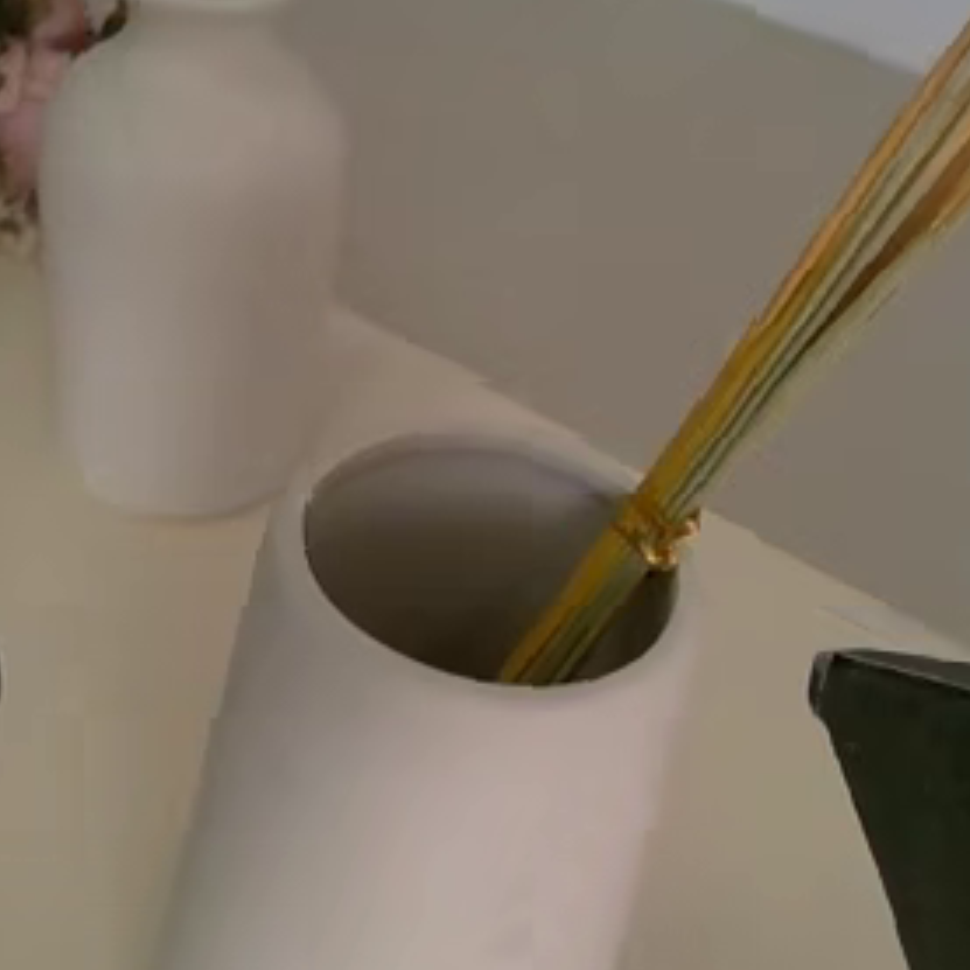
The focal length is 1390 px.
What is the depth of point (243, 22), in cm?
31.1
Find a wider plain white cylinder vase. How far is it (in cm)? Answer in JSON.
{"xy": [404, 891], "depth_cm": 17.9}
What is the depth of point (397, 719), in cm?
16.4
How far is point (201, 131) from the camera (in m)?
0.316
